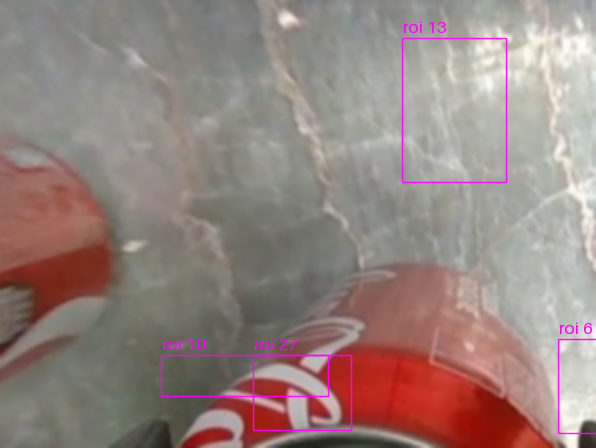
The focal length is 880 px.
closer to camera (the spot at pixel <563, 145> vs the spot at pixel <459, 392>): spot at pixel <459, 392>
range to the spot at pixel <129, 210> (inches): 10.5
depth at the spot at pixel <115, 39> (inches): 10.3
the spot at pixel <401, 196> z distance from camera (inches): 10.0
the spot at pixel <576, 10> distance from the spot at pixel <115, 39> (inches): 5.1
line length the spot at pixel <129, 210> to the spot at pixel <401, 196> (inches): 3.1
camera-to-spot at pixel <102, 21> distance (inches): 10.3
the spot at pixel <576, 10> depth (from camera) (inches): 9.5
